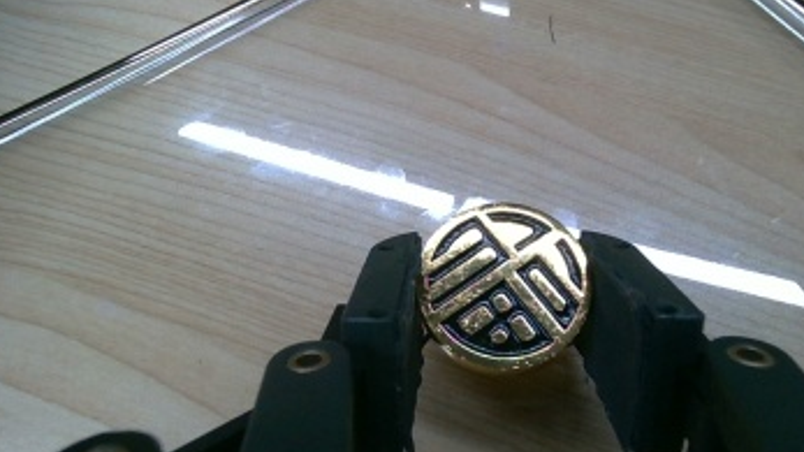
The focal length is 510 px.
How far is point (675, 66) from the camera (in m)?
0.148
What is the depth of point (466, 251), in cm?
9.0
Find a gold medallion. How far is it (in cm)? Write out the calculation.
Location: (503, 276)
Edges: (503, 205), (503, 372)
Apparent size = 372 - 205 = 167 px
Actual size ~ 2.9 cm
Distance from the camera = focal length * actual size / apparent size = 510 * 2.9 / 167 = 8.9 cm
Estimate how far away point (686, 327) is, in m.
0.069
